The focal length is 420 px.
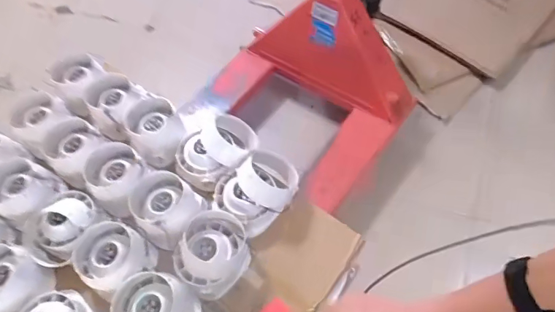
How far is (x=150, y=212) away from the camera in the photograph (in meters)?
0.845

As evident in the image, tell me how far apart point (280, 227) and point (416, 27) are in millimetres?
1123

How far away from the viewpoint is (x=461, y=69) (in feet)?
5.128

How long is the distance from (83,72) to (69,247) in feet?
1.432

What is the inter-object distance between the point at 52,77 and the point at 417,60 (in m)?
1.258

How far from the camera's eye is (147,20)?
6.666 ft

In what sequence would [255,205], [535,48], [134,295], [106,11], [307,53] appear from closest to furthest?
1. [134,295]
2. [255,205]
3. [307,53]
4. [535,48]
5. [106,11]

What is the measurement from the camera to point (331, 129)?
1733mm

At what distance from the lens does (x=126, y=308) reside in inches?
30.22

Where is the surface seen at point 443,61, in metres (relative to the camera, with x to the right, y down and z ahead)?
(0.624, -0.355, 1.584)

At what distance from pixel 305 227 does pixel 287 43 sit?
30.32 inches

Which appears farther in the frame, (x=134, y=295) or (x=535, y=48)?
(x=535, y=48)

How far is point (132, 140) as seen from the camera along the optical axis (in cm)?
93.6

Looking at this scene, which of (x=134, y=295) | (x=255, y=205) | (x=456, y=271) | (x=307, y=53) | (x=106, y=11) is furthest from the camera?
(x=106, y=11)

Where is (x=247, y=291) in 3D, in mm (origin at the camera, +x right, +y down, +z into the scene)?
(-60, 267, 828)

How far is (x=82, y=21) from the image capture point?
6.417 ft

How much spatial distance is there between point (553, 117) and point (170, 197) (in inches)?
56.20

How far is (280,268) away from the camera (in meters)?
0.844

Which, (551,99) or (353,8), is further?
(551,99)

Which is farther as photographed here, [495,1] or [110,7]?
[110,7]

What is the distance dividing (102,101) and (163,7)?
1166 millimetres

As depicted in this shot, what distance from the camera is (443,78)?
163.3 cm

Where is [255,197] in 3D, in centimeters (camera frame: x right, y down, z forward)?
(-4.4, 8.5, 85.2)
